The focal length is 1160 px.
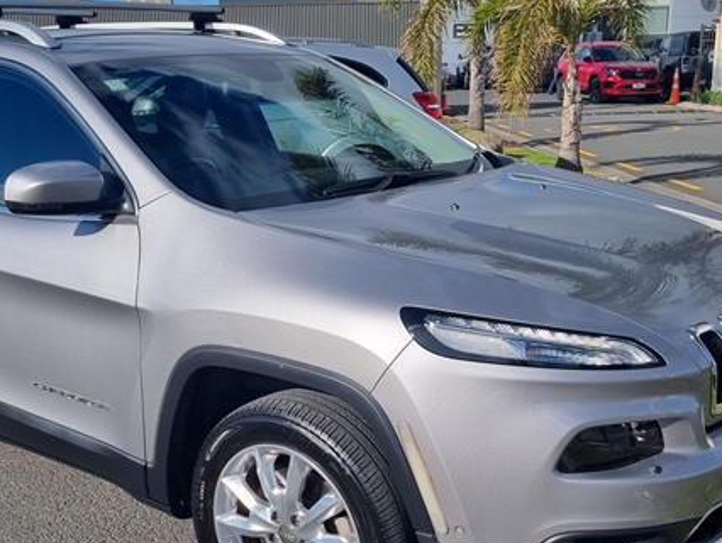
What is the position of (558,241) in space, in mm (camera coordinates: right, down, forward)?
(609, -89, 3624)

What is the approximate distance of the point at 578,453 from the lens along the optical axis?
3005 mm

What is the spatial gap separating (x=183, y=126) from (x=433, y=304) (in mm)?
1378

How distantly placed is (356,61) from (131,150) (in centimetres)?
567

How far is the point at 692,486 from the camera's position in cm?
305

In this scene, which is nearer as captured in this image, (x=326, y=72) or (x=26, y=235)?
(x=26, y=235)

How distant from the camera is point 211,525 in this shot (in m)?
3.55

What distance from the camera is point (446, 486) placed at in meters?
3.05

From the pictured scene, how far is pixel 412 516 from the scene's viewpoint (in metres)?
3.13

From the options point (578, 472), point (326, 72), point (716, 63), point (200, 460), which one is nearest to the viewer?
point (578, 472)

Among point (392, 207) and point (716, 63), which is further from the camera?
point (716, 63)

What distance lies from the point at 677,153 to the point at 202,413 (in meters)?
16.8

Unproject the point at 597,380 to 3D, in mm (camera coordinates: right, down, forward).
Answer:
(607, 282, 2992)

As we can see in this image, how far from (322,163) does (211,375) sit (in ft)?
3.22

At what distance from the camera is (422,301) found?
10.3 ft

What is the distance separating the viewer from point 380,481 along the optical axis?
314cm

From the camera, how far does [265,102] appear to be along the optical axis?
437cm

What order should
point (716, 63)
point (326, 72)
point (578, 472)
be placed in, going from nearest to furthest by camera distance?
point (578, 472)
point (326, 72)
point (716, 63)

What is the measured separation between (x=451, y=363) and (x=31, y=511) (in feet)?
7.80

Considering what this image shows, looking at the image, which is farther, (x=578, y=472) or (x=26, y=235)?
(x=26, y=235)

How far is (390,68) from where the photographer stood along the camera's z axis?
10411 millimetres

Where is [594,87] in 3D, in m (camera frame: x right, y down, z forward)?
(6.73, -5.29, 34.30)

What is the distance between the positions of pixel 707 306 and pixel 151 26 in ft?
9.83
